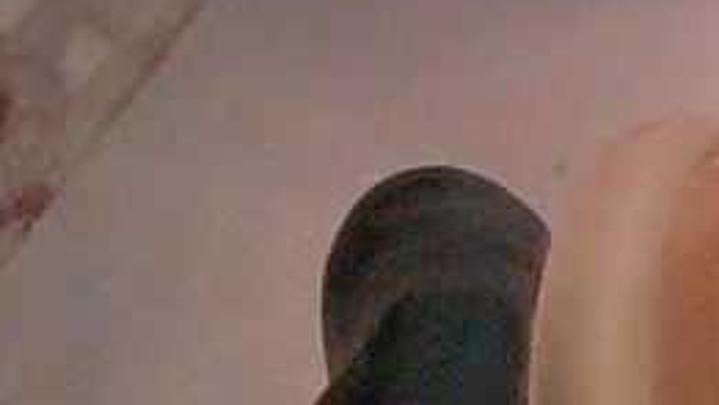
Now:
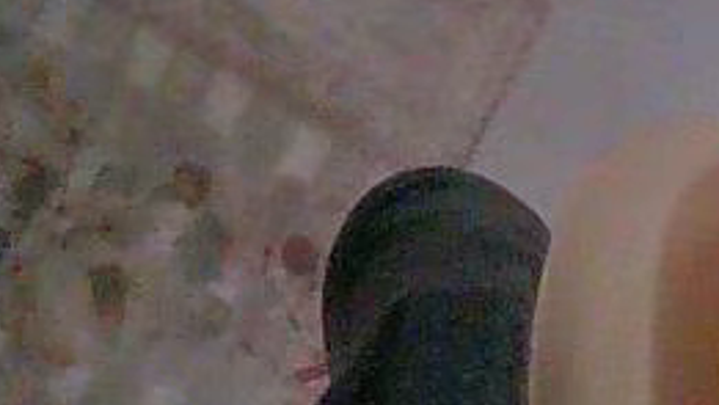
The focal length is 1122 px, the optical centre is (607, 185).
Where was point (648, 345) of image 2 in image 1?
moved
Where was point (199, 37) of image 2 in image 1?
out of view
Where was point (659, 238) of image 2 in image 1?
moved
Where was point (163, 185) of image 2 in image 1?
out of view
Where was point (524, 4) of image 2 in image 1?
out of view
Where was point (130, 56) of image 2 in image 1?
out of view
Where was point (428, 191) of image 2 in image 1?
on the gripper
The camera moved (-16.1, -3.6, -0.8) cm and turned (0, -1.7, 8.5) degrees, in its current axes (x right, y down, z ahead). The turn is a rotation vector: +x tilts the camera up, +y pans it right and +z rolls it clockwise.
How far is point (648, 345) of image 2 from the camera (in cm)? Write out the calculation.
In image 1: it moved, so can't triangulate
Depth ≈ 7.0 cm
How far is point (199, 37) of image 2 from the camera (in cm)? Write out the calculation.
In image 1: out of view, so can't triangulate
Depth ≈ 65.8 cm
